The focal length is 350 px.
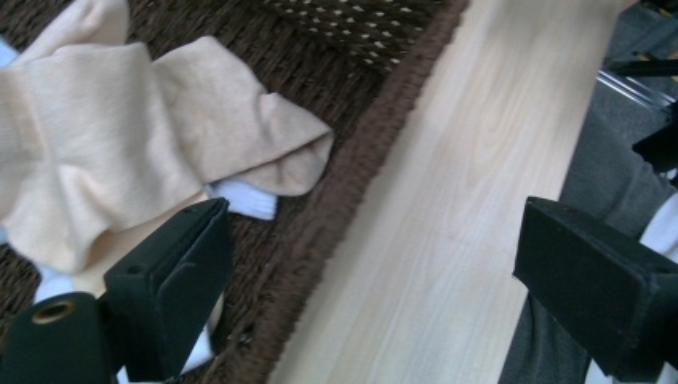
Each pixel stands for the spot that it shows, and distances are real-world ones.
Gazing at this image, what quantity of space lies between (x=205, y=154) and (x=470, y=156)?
0.621 ft

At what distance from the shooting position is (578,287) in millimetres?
74

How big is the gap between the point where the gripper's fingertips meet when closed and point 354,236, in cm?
12.1

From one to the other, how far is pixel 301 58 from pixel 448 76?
0.12 meters

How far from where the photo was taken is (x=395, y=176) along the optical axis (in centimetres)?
24.7

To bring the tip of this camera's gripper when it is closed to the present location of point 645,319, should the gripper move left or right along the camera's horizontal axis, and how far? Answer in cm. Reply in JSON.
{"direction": "right", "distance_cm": 4.4}

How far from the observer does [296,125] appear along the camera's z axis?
0.21m

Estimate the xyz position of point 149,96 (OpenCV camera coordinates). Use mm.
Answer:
(-100, -50, 183)

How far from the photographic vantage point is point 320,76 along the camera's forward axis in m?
0.25

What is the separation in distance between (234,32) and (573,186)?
35.1cm

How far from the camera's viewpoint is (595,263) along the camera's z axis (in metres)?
0.07

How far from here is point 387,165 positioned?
24.8 centimetres

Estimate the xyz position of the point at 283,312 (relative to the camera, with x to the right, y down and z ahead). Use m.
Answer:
(-0.017, 0.039, 0.112)

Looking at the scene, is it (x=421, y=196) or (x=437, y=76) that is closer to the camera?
(x=421, y=196)

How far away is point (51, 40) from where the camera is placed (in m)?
0.16

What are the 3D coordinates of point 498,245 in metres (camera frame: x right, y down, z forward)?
(0.117, 0.040, 0.252)

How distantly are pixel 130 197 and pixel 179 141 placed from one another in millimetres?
43

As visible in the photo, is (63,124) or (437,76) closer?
(63,124)

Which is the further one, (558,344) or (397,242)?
(558,344)

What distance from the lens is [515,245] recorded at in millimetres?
254

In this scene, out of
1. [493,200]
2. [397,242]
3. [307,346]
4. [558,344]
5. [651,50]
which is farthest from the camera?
[651,50]

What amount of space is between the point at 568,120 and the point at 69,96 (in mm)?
346

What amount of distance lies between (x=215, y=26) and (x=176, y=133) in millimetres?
90

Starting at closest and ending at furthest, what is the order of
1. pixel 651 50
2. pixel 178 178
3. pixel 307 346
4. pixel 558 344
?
pixel 178 178
pixel 307 346
pixel 558 344
pixel 651 50

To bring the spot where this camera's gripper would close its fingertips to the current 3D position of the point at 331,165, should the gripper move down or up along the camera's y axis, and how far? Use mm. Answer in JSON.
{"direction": "up", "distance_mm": 24}

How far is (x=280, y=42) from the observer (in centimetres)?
24.7

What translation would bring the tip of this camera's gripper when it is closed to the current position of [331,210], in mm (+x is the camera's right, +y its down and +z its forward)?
(-13, 0, 9)
